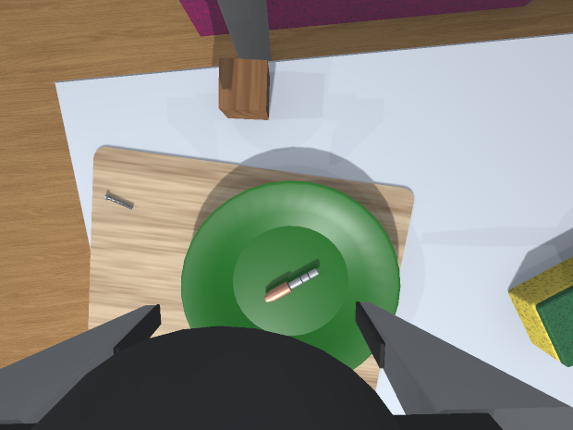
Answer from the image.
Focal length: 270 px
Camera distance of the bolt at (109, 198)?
9.4 in
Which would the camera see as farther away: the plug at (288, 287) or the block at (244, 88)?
the plug
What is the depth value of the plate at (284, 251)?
9.7 in
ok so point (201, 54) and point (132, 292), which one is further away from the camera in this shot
point (201, 54)
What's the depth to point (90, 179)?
9.5 in
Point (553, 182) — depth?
9.8 in
